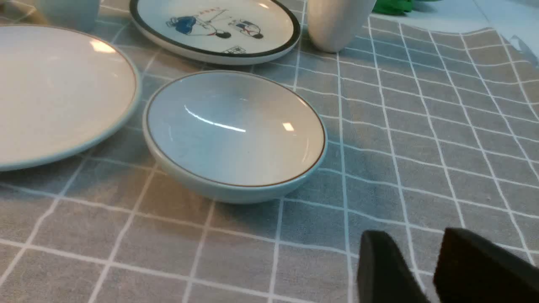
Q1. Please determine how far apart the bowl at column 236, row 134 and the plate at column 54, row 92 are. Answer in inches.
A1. ~5.8 inches

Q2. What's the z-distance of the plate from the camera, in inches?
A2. ~12.0 inches

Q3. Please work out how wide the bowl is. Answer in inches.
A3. ~5.0 inches

